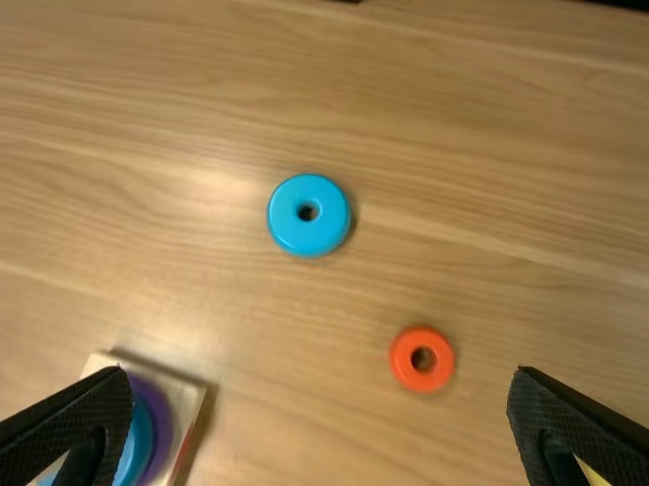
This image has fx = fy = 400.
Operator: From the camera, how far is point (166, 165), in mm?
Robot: 320 millimeters
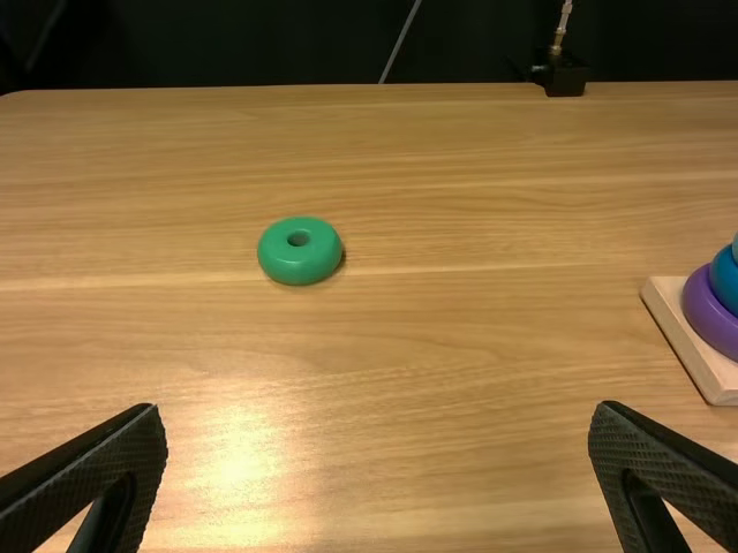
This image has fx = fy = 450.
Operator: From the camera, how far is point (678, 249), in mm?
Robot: 335 millimeters
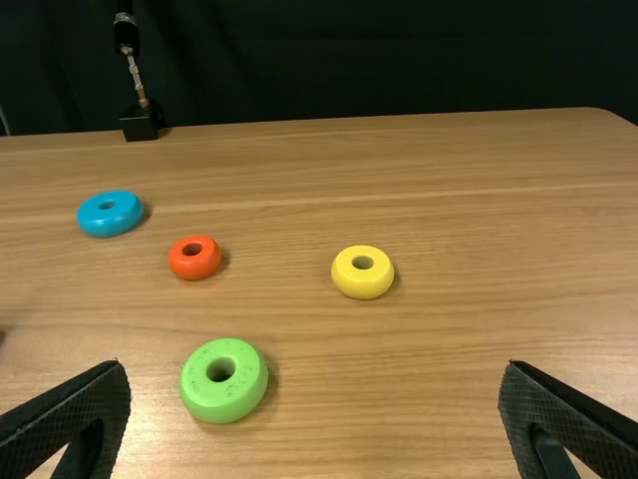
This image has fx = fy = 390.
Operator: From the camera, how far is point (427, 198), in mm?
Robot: 409 millimeters
